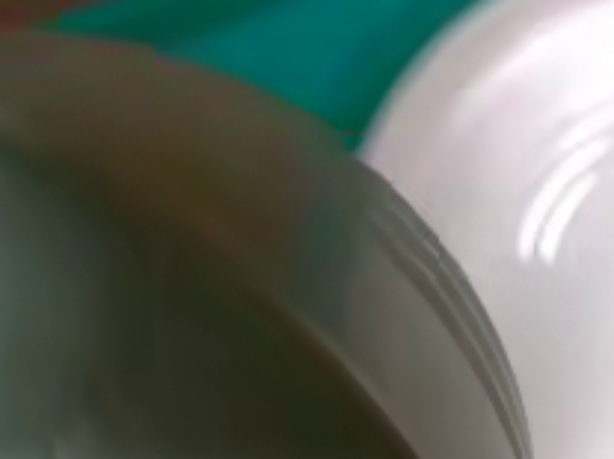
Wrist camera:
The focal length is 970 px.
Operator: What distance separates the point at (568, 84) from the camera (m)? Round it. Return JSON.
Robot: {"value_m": 0.26}
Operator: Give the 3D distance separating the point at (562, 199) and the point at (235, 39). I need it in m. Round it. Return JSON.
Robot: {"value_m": 0.10}
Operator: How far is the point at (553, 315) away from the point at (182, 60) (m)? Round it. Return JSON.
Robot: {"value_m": 0.12}
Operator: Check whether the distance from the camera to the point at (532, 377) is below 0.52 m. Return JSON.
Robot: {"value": true}
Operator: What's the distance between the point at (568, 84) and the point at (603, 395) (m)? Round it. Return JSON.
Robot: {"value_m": 0.09}
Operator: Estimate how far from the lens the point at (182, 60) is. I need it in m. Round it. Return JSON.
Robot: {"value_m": 0.28}
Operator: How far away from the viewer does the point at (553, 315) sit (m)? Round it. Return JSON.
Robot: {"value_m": 0.26}
